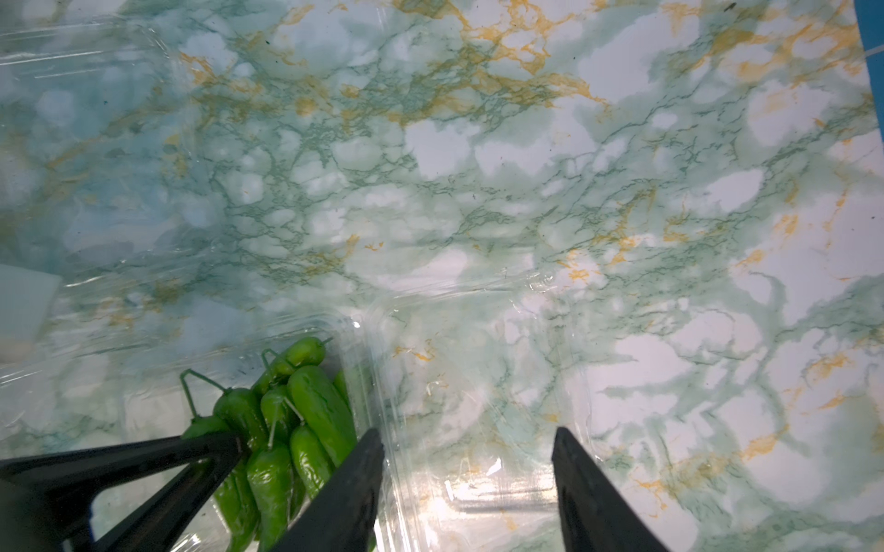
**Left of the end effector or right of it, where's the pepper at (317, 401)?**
left

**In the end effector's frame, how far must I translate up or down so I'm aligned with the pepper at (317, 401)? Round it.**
0.06 meters down

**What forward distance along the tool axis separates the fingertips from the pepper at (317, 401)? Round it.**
0.07 meters

